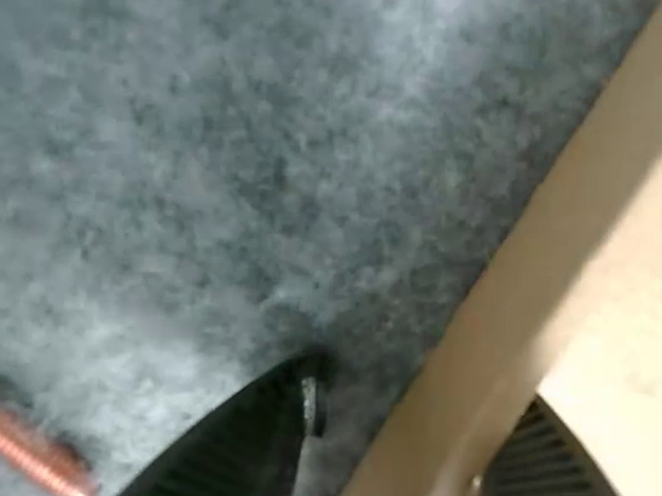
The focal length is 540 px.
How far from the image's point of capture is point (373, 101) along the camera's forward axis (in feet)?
0.282

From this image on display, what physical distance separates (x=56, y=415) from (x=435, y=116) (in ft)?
0.292

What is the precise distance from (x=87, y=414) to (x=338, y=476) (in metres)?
0.050

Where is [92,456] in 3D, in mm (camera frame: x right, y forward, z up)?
(-47, 109, -41)

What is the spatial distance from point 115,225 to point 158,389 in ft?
0.106

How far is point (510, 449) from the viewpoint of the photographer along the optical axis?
0.292 feet

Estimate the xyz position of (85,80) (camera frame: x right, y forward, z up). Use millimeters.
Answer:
(-37, 87, 26)

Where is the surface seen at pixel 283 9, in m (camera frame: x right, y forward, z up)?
(-0.007, 0.082, 0.035)

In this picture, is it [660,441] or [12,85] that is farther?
[660,441]

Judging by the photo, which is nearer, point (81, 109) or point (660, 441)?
point (81, 109)

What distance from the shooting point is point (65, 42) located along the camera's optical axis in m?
0.085

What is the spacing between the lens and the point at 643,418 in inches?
4.29

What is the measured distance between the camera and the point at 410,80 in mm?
85

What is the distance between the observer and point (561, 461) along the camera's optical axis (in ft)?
0.281

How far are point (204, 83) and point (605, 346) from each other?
0.088 metres

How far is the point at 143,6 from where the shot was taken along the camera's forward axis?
0.272 ft

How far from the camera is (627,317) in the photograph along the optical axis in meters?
0.103

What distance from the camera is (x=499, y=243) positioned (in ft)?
0.306

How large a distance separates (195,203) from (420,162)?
0.038m

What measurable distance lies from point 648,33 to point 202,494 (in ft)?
0.322
